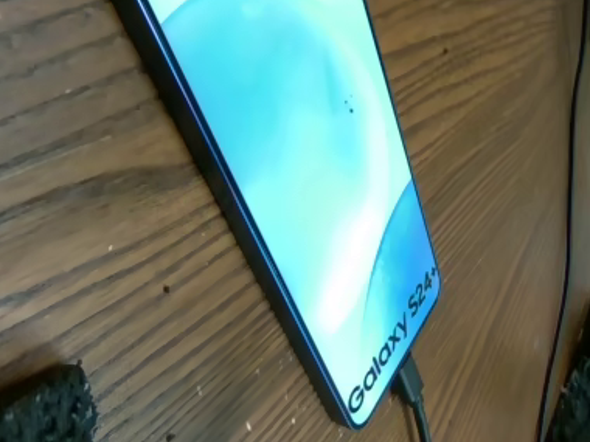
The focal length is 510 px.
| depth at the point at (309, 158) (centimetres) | 13.6 |
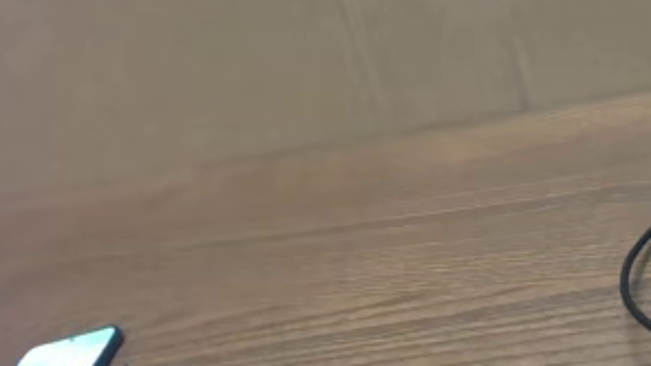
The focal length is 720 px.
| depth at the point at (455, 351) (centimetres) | 38.5 |
